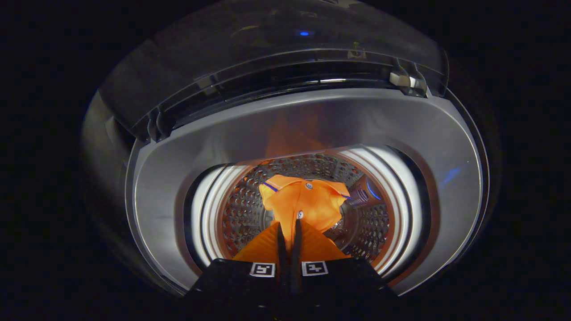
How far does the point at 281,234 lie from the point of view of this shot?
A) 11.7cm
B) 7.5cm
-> A
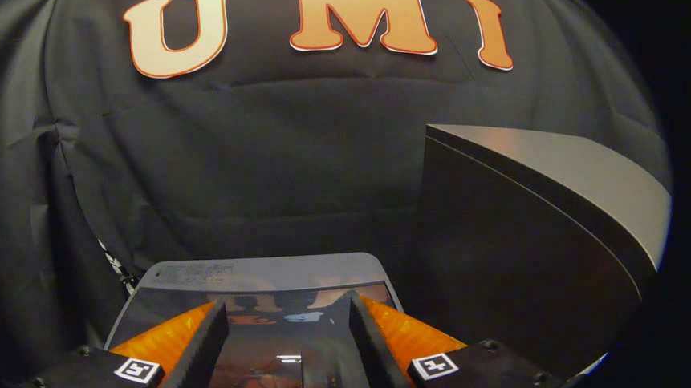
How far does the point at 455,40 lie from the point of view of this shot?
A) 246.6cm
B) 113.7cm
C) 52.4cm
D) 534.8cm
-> C
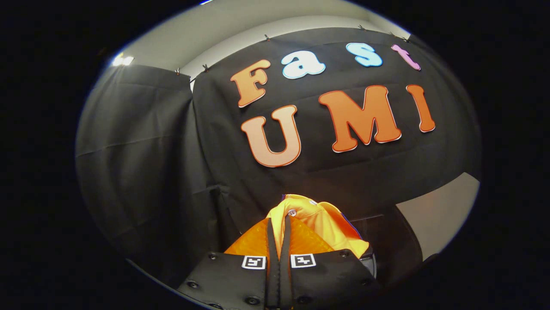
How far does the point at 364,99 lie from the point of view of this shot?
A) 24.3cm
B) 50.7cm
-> B
